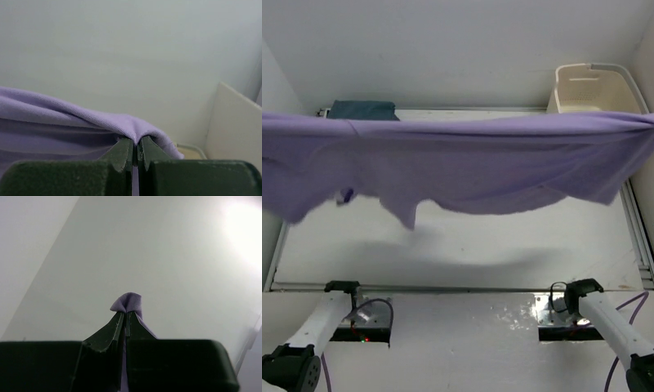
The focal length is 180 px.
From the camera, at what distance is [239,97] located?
0.606m

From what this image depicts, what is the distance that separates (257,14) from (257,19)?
0.064 feet

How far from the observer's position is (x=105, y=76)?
0.853 metres

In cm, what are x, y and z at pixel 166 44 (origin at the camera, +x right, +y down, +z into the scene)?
(15.3, -23.5, 76.7)

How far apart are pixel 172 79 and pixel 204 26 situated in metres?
0.258

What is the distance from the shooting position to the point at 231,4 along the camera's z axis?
2.246 ft

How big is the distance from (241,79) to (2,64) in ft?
3.815

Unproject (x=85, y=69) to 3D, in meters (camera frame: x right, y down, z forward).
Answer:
(-0.218, -0.134, 0.857)

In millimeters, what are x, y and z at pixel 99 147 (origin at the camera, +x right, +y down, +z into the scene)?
(-25, 39, 141)

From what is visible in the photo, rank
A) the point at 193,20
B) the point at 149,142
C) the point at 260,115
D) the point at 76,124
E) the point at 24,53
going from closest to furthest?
the point at 149,142
the point at 76,124
the point at 260,115
the point at 193,20
the point at 24,53

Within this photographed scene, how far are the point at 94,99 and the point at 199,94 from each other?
1.687ft

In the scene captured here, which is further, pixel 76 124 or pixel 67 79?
pixel 67 79

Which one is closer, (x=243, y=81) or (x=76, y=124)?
(x=76, y=124)

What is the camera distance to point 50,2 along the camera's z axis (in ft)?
2.578

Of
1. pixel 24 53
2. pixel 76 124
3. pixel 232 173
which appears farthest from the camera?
pixel 24 53

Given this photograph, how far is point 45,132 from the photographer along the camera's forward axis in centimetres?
14.7

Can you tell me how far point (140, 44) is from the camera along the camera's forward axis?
78.3 cm

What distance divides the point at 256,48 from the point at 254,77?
0.413 ft

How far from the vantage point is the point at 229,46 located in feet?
2.416

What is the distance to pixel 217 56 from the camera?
0.754 metres

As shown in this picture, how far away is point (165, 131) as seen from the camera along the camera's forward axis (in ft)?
2.955

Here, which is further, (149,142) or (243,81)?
(243,81)

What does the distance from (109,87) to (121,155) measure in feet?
2.601
